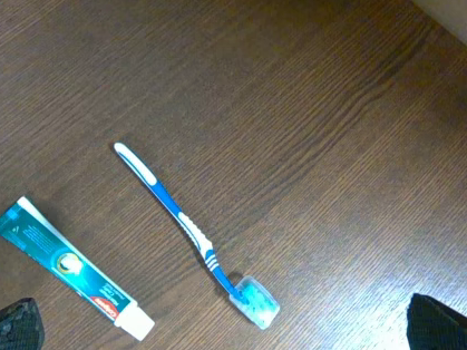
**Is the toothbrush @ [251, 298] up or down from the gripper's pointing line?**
Down

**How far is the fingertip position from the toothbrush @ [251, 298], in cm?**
About 18.5 centimetres

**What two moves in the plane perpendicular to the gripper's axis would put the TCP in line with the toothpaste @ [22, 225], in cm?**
Left 14.8 centimetres, down 7.1 centimetres

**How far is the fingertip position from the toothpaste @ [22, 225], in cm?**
About 23.3 centimetres

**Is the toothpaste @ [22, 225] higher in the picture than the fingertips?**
Yes

